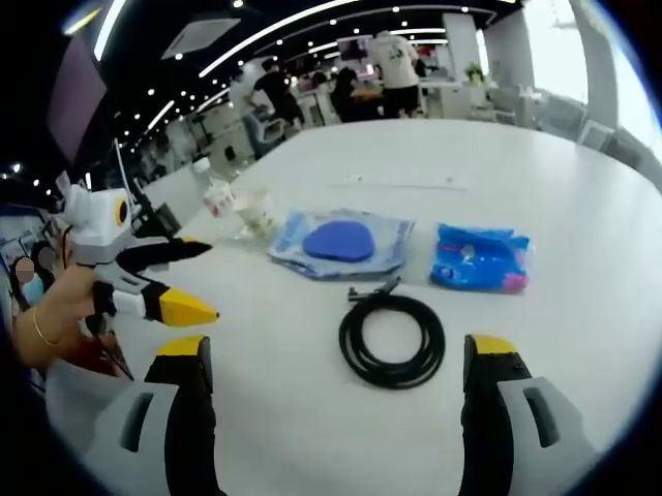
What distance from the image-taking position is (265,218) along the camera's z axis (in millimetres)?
357

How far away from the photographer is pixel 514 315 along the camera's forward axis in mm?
174

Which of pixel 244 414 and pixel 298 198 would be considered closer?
pixel 244 414

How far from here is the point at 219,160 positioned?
4.284 meters

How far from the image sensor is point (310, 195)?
47.0 cm

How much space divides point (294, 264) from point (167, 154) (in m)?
5.048

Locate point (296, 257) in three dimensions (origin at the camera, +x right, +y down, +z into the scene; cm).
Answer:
(-5.8, 2.1, 32.2)

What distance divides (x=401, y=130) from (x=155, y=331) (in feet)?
2.955

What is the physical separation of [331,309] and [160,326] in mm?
331

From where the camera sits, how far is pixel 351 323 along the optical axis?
0.723ft

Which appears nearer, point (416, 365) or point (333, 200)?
point (416, 365)

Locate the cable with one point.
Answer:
(393, 338)

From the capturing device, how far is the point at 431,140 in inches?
22.34

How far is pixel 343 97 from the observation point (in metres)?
2.005

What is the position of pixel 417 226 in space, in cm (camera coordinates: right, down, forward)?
(12.5, -2.6, 31.8)

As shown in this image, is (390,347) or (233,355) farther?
(233,355)

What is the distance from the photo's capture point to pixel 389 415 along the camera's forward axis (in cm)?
14.9

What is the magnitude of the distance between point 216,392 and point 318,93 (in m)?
3.833
